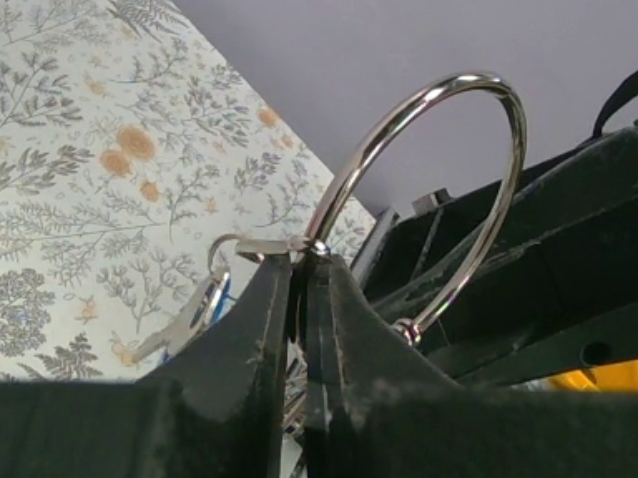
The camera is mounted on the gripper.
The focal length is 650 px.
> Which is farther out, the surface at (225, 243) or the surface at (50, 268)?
the surface at (225, 243)
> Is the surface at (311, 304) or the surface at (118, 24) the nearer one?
the surface at (311, 304)
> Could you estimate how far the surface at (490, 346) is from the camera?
around 21.7 centimetres
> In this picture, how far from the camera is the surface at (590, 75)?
around 71.9 centimetres
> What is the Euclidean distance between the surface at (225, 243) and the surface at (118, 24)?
around 28.4 centimetres
